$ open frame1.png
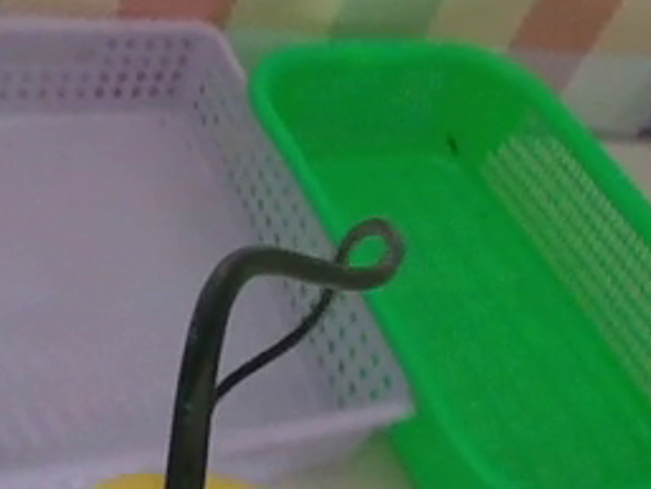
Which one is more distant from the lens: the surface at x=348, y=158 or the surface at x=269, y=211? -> I think the surface at x=348, y=158.
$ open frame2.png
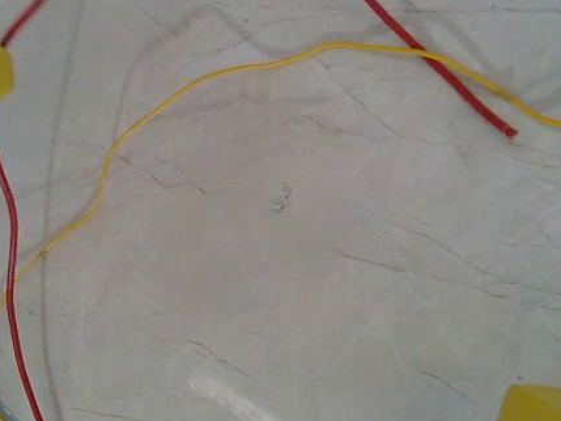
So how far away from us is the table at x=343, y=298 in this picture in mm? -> I'd say 198 mm.
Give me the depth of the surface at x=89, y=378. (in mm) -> Around 241 mm.
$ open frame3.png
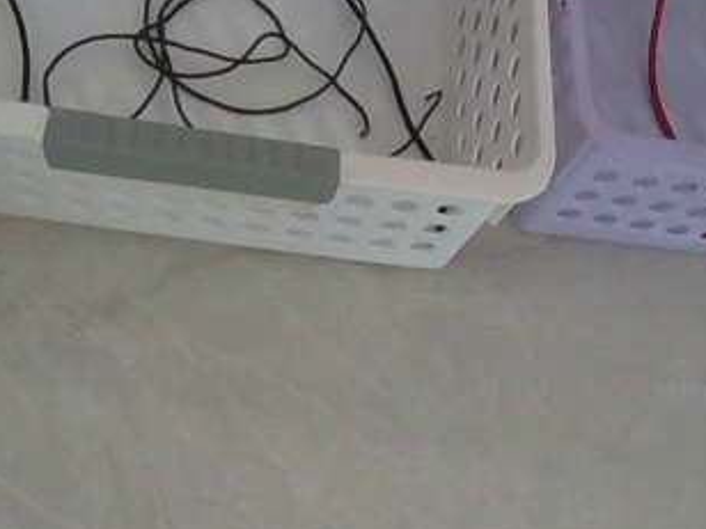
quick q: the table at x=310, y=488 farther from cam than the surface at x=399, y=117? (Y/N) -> N
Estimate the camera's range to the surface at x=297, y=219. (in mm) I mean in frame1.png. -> That's 644 mm.
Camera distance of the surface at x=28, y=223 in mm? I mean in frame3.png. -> That's 314 mm.
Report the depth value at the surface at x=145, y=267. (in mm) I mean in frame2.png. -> About 238 mm from the camera.
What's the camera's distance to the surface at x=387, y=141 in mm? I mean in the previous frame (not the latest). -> That's 202 mm.
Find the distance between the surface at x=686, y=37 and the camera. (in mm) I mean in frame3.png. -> Roughly 416 mm from the viewpoint.
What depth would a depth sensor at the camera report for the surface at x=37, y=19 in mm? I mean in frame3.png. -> Maybe 346 mm.
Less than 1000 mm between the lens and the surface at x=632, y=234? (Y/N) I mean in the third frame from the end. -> Y
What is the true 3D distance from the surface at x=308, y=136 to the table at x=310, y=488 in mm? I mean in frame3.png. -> 134 mm or so.
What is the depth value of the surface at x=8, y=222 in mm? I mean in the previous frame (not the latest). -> Around 283 mm.
